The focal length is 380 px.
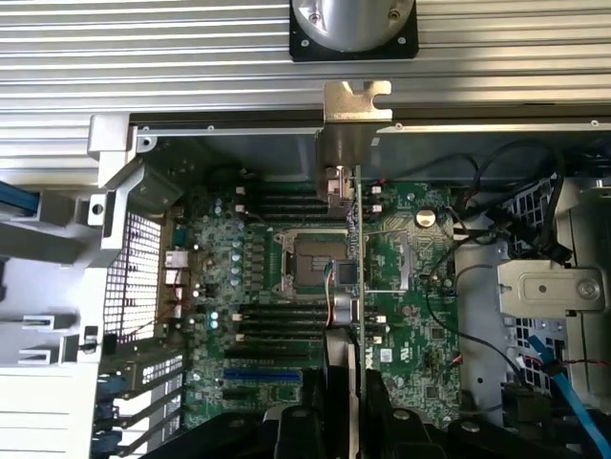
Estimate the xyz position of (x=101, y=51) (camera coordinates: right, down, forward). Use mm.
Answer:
(-269, -242, 492)

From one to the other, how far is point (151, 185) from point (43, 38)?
363 mm

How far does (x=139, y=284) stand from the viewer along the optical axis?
340 mm

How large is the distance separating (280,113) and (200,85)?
0.814 ft

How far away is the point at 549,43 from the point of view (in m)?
0.456

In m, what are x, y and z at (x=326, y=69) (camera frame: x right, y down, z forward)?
(0.027, -0.206, 0.469)

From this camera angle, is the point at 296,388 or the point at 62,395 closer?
the point at 296,388

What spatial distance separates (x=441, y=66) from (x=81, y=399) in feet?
1.627

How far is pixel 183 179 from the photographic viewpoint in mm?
379

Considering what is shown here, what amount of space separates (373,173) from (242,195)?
0.144 meters

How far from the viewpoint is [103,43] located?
0.494 meters

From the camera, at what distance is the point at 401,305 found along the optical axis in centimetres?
39.4

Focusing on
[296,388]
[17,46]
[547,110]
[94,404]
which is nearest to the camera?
[94,404]

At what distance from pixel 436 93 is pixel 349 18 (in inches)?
5.32

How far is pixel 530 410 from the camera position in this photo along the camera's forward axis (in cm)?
30.7

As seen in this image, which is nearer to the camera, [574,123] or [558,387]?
[574,123]

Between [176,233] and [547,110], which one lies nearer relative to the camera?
[547,110]

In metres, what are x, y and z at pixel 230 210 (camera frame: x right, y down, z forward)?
(-0.083, -0.026, 0.422)

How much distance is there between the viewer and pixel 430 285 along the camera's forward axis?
1.287 feet

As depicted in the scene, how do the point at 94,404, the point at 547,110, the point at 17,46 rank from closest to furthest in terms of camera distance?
1. the point at 94,404
2. the point at 547,110
3. the point at 17,46

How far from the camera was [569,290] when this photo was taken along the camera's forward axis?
30.8 cm

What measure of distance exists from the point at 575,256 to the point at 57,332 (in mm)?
532

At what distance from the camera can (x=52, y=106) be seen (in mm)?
481
